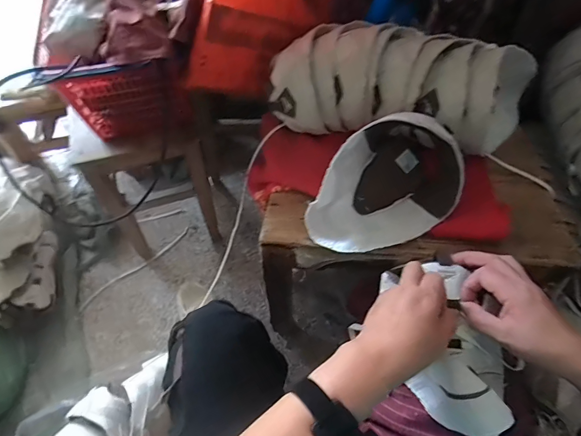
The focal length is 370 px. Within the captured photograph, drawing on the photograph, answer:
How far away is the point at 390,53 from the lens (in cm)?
50.5

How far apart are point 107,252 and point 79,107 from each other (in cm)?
49.2

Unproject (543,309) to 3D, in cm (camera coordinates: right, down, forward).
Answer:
(25.7, 9.3, 37.2)

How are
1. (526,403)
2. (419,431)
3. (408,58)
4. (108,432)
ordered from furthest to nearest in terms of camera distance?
(526,403) > (108,432) > (408,58) > (419,431)

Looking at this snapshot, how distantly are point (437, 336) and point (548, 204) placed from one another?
32.9cm

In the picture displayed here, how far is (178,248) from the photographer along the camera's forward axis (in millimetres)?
1012

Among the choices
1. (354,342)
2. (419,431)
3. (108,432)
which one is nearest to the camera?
(354,342)

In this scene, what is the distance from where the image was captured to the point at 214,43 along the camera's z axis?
51.4 centimetres

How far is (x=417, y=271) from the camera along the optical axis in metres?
0.42

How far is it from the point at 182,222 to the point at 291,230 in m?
0.67

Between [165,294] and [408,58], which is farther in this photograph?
[165,294]

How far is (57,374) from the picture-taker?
0.85m

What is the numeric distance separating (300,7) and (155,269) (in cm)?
72.7

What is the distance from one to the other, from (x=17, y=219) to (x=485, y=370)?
91.1cm

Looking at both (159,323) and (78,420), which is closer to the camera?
(78,420)

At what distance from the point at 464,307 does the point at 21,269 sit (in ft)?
3.07

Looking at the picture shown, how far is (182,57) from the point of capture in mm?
528

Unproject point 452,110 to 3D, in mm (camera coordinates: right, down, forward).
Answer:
(220, -146, 499)

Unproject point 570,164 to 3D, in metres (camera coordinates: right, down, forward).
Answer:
(0.438, -0.084, 0.574)

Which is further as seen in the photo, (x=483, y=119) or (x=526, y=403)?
(x=526, y=403)

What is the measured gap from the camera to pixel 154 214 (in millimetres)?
1076

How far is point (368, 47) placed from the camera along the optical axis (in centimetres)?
50.2

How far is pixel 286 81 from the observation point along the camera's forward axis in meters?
0.53
